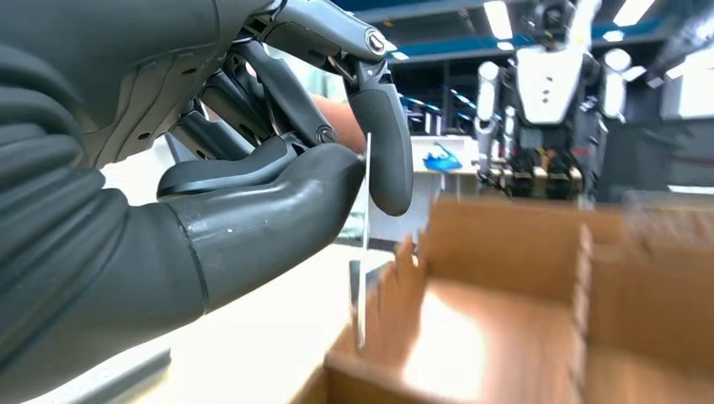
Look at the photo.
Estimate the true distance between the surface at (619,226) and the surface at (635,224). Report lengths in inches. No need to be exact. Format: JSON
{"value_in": 1}
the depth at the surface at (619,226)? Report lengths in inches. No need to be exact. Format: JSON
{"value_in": 8}
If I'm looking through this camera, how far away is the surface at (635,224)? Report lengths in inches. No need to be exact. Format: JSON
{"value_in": 7}
